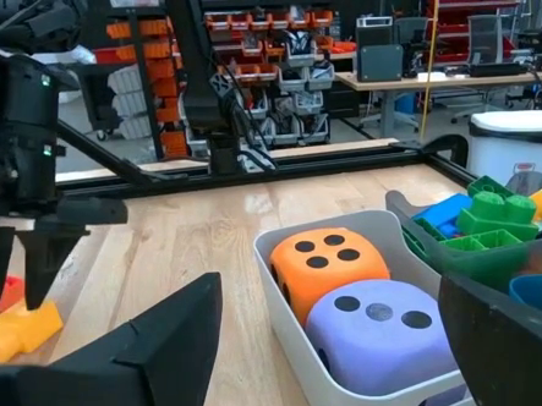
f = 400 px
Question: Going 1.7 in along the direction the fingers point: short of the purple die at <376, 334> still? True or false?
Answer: true

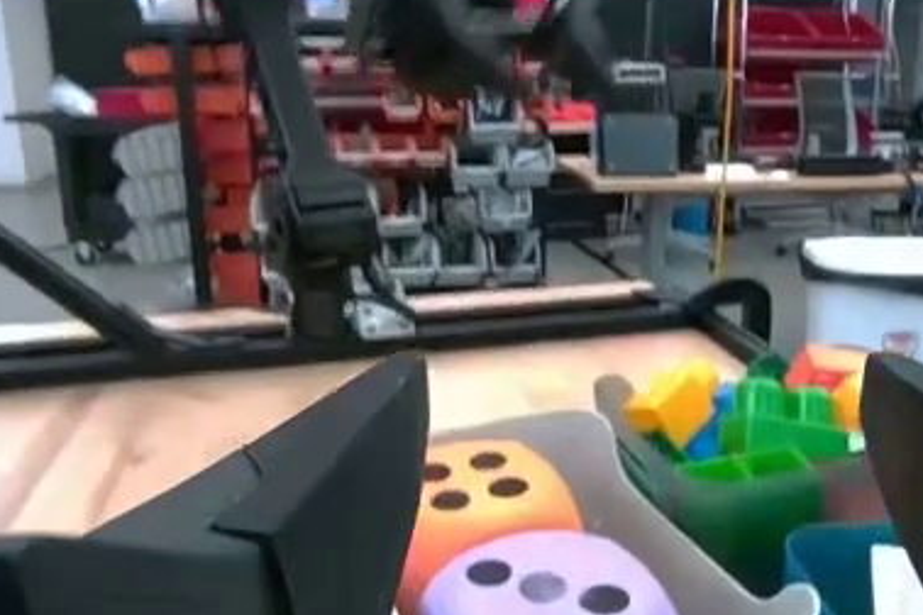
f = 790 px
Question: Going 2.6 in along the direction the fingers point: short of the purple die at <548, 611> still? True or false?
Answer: true

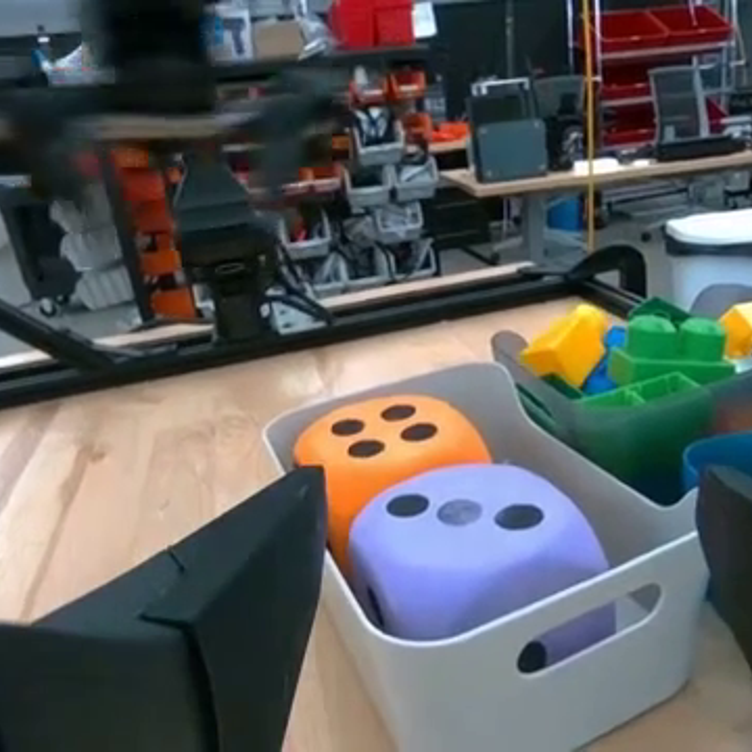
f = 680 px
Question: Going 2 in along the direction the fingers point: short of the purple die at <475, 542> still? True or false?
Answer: true

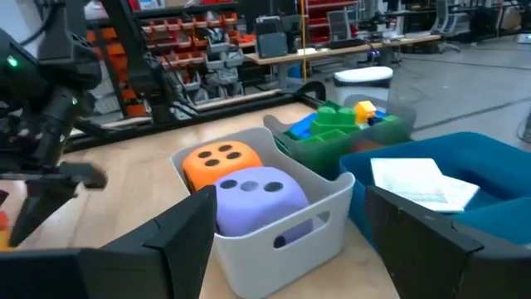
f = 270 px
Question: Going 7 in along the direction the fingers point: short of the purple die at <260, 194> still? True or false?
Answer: false

